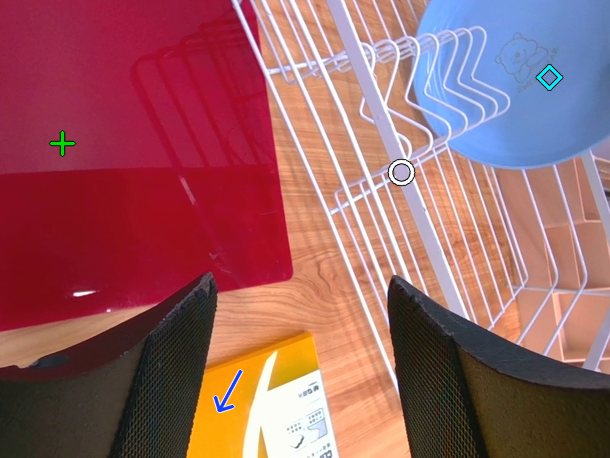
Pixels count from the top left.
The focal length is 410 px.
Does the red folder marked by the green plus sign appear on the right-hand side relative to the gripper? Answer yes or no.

no

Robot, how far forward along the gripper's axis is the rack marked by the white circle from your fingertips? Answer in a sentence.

The approach depth from the fingertips to the rack marked by the white circle is about 89 mm.

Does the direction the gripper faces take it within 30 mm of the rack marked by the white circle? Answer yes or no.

no

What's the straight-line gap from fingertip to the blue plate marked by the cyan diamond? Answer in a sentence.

Measured at the fingertips, my distance to the blue plate marked by the cyan diamond is 351 mm.

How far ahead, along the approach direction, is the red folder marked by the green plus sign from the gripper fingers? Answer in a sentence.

In the pointing direction, the distance still to close between the jaws and the red folder marked by the green plus sign is 100 mm.

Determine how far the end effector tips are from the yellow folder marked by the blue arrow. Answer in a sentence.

Right now, the yellow folder marked by the blue arrow is 148 mm from the gripper tips.

